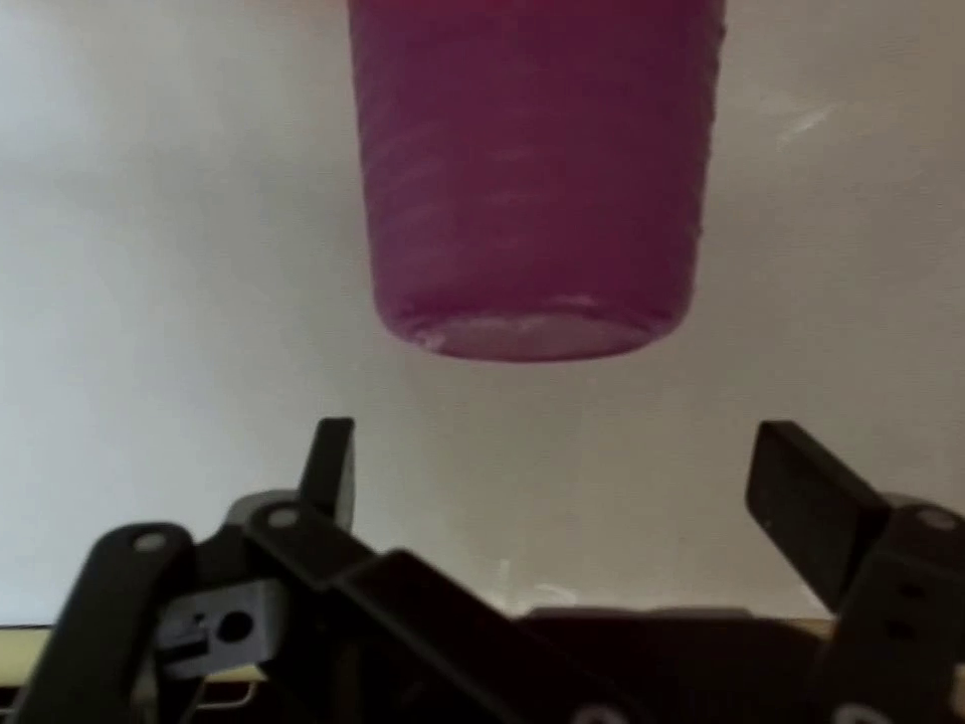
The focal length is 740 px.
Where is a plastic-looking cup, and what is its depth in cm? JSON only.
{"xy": [537, 180], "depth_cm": 11.1}
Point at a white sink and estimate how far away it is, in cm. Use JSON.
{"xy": [62, 403], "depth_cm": 20.4}
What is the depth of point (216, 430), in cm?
20.9
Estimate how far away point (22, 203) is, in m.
0.200
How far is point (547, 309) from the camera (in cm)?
11.5
